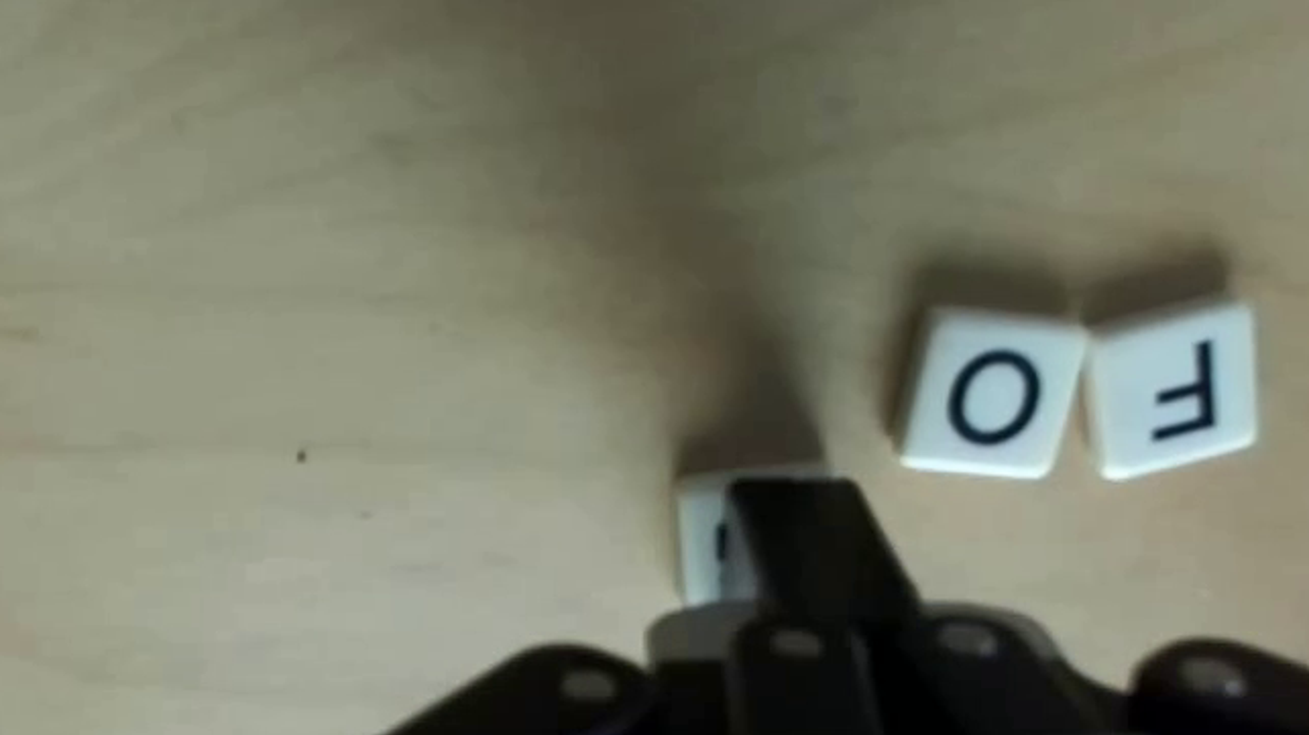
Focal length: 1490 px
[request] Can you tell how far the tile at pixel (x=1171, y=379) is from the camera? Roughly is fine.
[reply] Approx. 17 cm.
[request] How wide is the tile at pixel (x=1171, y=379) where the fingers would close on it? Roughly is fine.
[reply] Approx. 2 cm.
